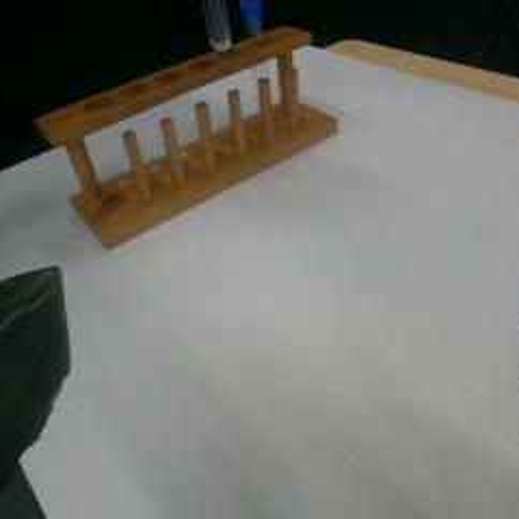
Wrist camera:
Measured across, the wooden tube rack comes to 10.3 cm.
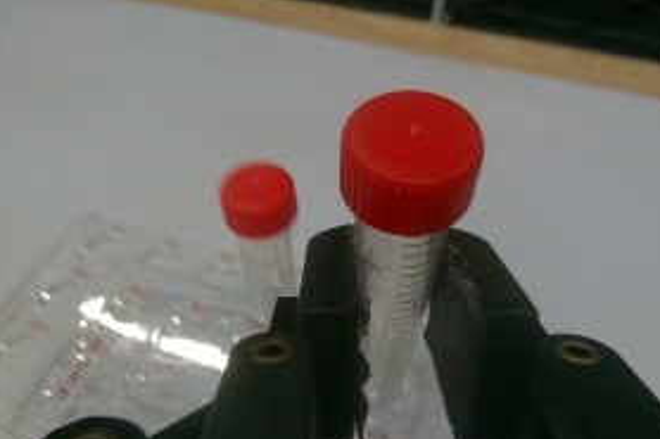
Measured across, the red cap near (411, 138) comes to 1.7 cm.
